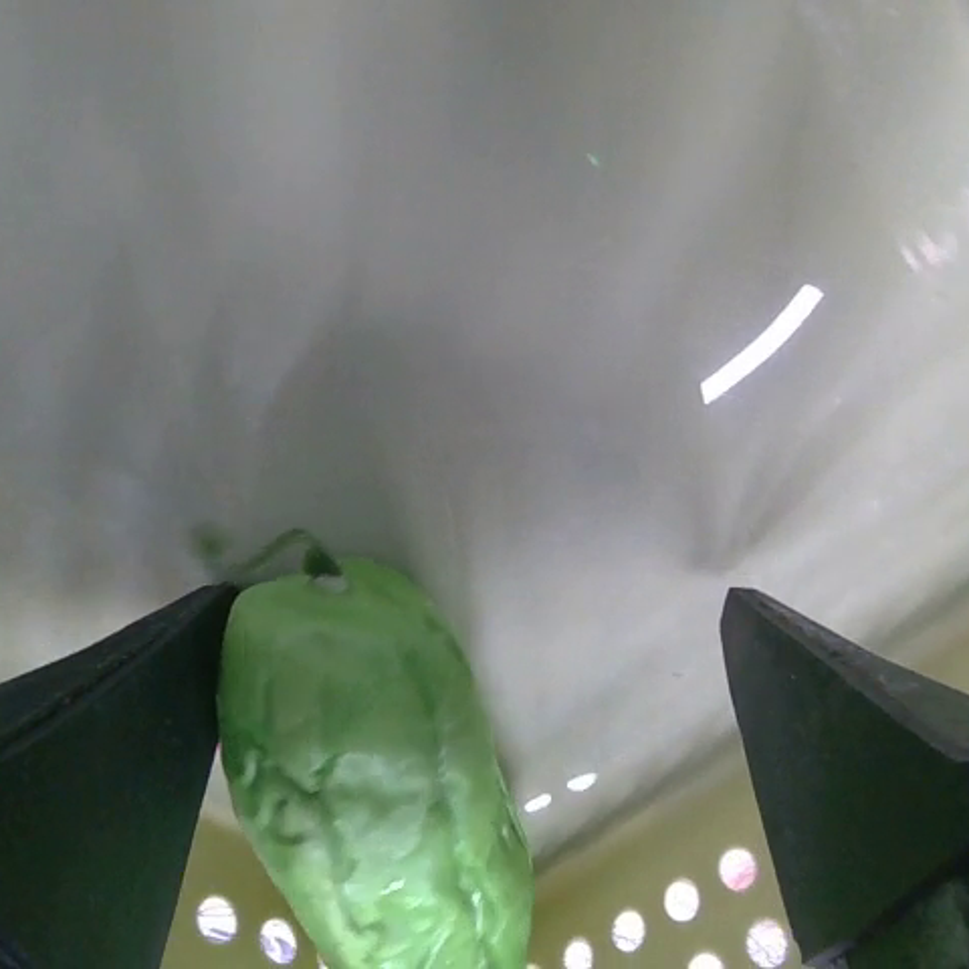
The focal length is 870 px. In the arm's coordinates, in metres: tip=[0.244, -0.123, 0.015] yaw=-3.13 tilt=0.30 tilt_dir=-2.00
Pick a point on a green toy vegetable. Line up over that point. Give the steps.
Green toy vegetable: pixel (370, 796)
Going straight down, the gripper lands at: (475, 590)
Offset right in the picture ≈ -0.019 m
Offset up in the picture ≈ -0.010 m
Picture right, in the arm's axes = (cos(yaw), sin(yaw)) = (cos(-3.13), sin(-3.13)) = (-1.000, -0.012)
Picture up, in the arm's axes = (-sin(yaw), cos(yaw)) = (0.012, -1.000)
Move = offset right · picture right + offset up · picture up = -0.019 · (-1.000, -0.012) + (-0.010) · (0.012, -1.000) = (0.019, 0.010) m
Target = tip + move = (0.244, -0.123) + (0.019, 0.010) = (0.263, -0.113) m
Length of the move = √(0.019² + 0.010²) = 0.021 m
Already lined up (within 0.02 m)? 0.021 ≥ 0.02, so no
